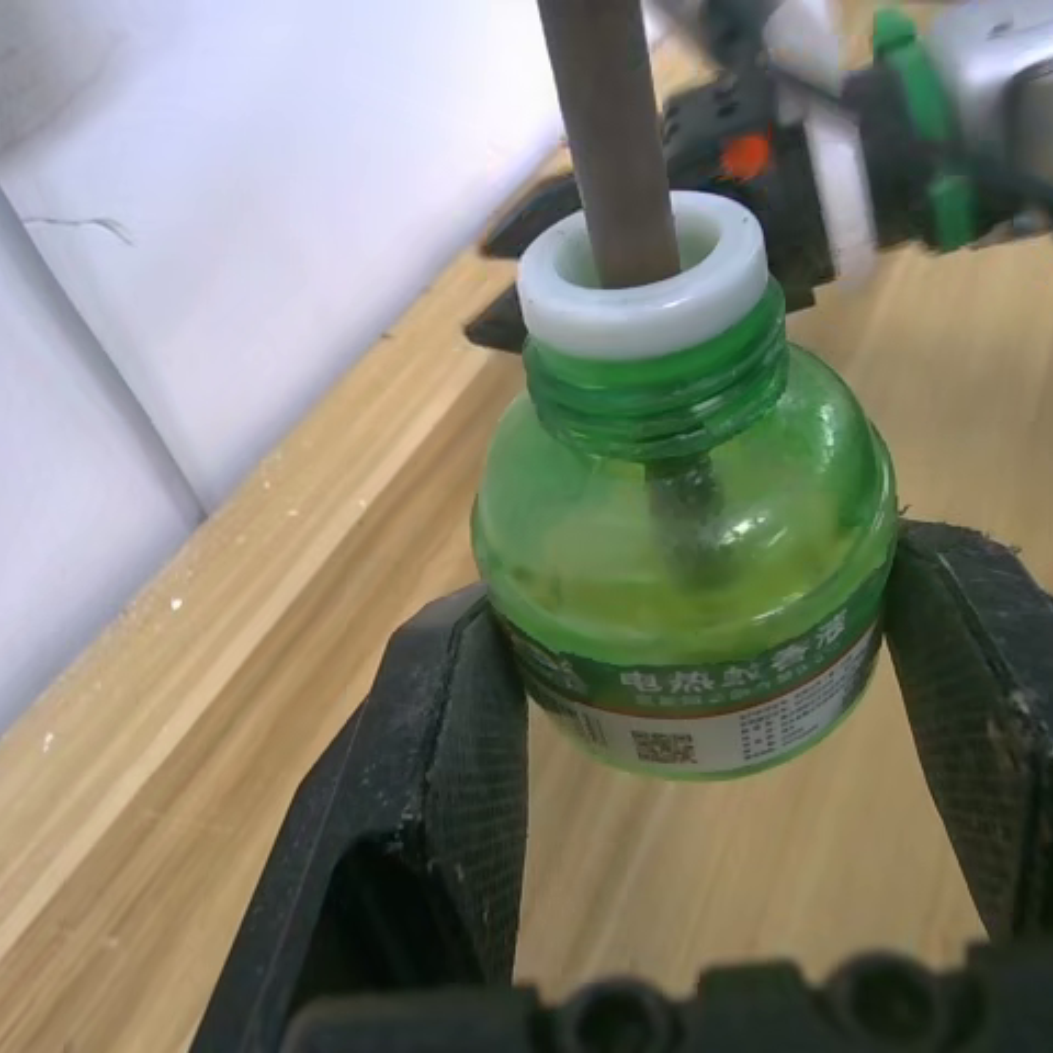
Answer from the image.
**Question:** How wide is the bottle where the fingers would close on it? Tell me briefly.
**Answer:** Probably around 0.041 m.

